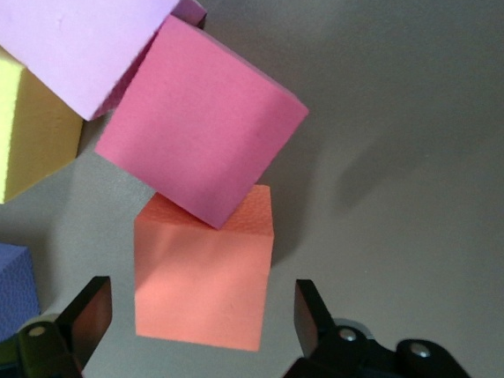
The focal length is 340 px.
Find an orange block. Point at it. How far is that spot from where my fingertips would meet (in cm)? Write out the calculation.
Where the fingertips would meet: pixel (203, 299), depth ≈ 16.4 cm
Orange block: pixel (202, 274), depth ≈ 14.9 cm
Ahead = object depth - fingertip depth = 14.9 - 16.4 = -1.5 cm
Right of the fingertips ≈ 0.1 cm
Down from the fingertips ≈ -1.7 cm
Total distance = √(ahead² + right² + down²) = √((-1.5)² + 0.1² + (-1.7)²) = 2.3 cm
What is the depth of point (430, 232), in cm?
19.5
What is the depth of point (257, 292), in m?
0.149
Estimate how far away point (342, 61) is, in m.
0.170
